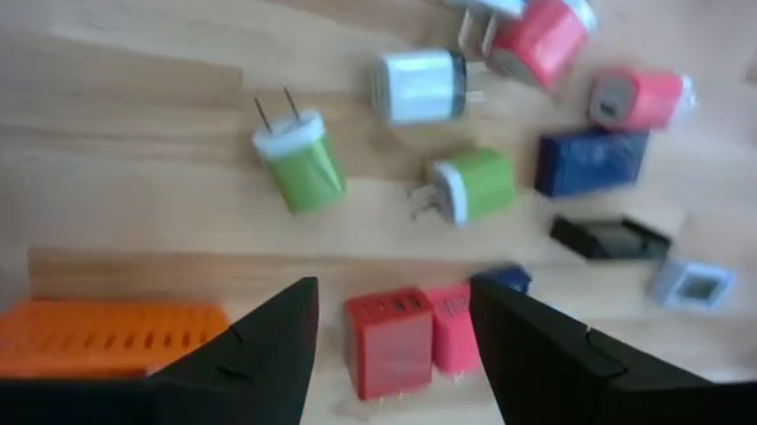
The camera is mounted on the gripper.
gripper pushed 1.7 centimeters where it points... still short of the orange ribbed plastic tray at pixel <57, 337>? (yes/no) Yes
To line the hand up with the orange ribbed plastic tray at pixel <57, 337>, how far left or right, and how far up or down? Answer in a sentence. Go 12.8 centimeters left and 4.2 centimeters down.
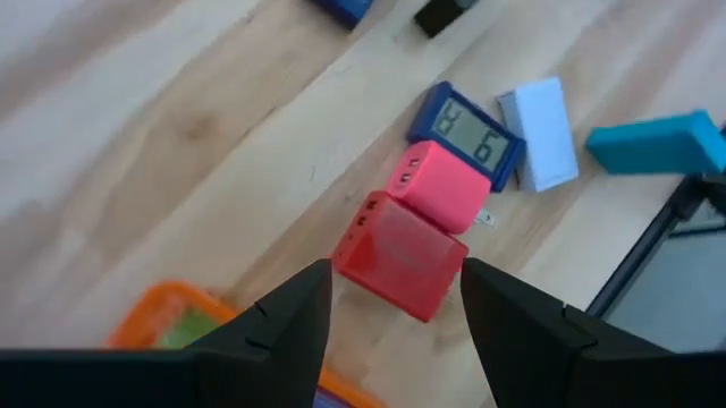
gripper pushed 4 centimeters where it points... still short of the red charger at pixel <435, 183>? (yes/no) Yes
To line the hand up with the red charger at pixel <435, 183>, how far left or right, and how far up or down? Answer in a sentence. Go 2.2 centimeters right and 0.7 centimeters up.
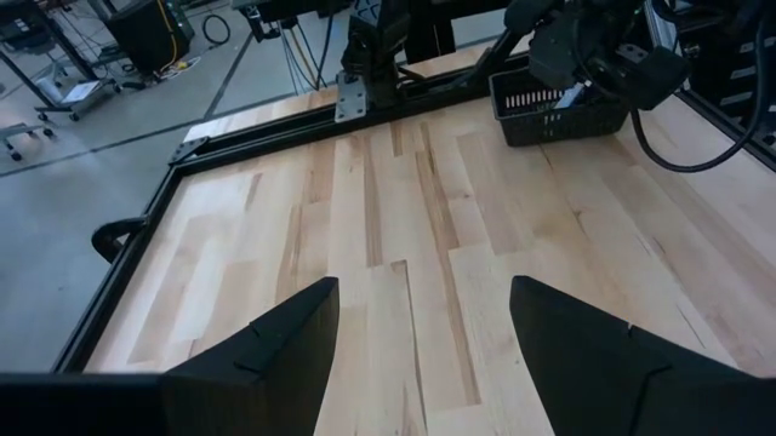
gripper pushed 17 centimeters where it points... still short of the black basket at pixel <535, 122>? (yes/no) Yes
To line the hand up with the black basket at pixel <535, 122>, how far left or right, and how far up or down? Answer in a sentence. Go 15.6 centimeters right and 0.8 centimeters up.
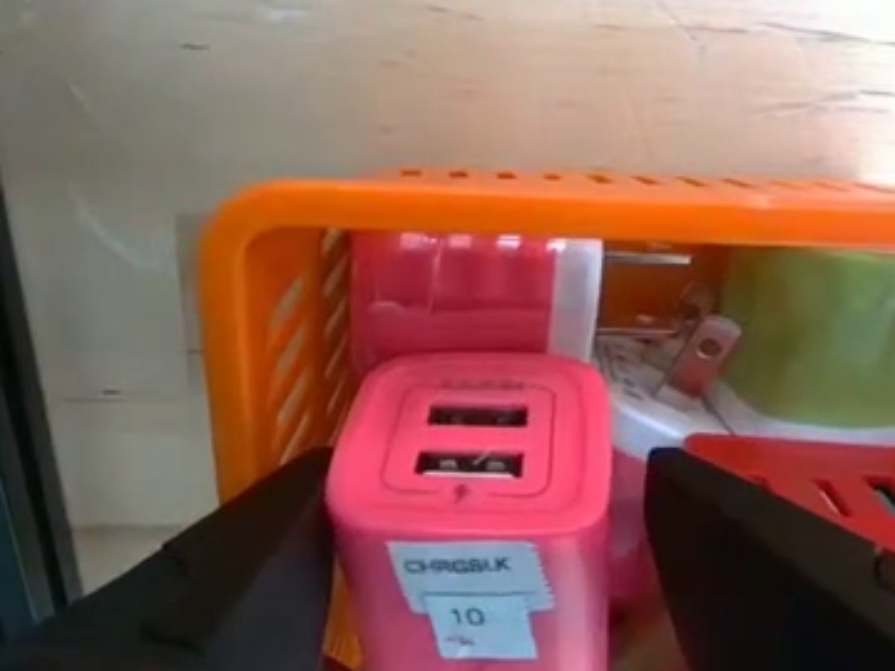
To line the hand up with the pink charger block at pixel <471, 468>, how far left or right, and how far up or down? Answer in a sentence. Go 0.5 centimeters left and 1.1 centimeters up.
